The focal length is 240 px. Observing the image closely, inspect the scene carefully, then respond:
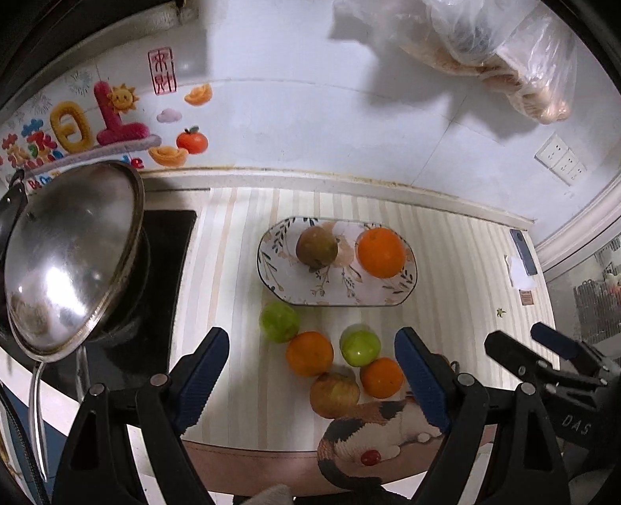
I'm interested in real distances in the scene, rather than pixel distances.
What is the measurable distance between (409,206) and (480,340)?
33.8 centimetres

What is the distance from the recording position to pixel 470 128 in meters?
0.328

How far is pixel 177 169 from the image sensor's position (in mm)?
420

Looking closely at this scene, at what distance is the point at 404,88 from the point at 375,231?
235mm

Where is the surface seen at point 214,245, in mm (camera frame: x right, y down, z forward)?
(-169, -14, 402)

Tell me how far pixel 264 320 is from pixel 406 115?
38.6 cm

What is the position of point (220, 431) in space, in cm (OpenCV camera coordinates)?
(-13.1, 25.8, 26.5)

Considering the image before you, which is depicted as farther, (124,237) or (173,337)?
(173,337)

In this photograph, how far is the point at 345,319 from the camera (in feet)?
1.233

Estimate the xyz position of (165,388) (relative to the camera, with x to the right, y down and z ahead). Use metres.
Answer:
(-0.052, 0.047, 0.065)

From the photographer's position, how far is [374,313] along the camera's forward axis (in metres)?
0.387

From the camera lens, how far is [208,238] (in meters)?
0.407

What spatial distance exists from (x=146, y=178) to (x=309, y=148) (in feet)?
1.129

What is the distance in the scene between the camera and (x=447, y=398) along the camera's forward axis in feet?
0.203

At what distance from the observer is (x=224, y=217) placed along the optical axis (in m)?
0.431

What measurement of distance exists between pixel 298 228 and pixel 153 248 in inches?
10.68

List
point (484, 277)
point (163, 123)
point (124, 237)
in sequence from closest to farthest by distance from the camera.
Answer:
point (124, 237) → point (163, 123) → point (484, 277)

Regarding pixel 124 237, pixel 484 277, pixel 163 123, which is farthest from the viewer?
pixel 484 277

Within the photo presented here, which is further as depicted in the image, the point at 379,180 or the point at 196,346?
the point at 379,180

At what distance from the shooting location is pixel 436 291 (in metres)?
0.424

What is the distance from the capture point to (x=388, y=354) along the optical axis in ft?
1.168

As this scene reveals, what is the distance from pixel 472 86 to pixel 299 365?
497mm
